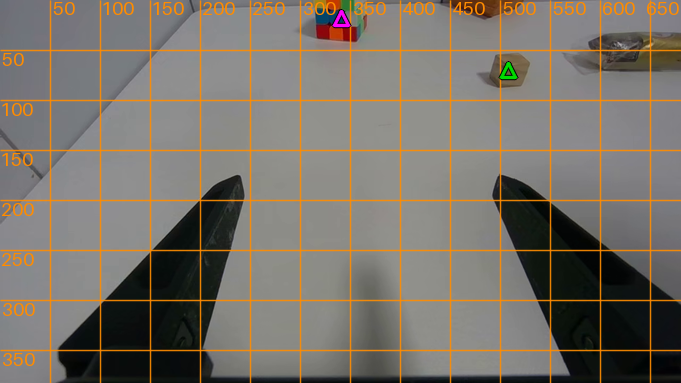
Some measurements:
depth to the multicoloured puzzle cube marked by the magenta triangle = 45 cm.
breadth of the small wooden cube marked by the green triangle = 4 cm.
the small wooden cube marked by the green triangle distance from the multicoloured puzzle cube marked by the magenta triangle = 22 cm.
